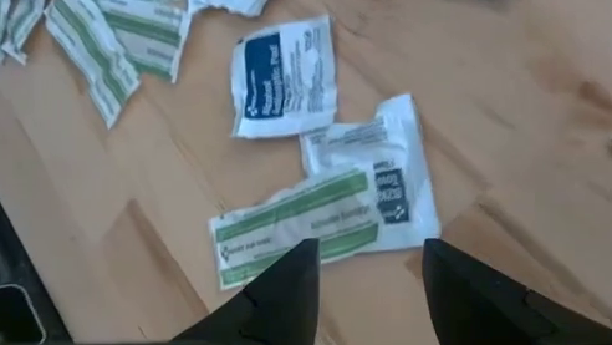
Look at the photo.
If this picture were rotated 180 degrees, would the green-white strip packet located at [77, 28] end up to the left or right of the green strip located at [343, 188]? right
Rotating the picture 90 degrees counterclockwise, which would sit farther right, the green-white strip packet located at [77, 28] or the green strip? the green strip
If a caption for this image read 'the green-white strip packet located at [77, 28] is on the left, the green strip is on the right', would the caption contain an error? no
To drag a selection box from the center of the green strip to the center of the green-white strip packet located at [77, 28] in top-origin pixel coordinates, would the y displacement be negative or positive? negative
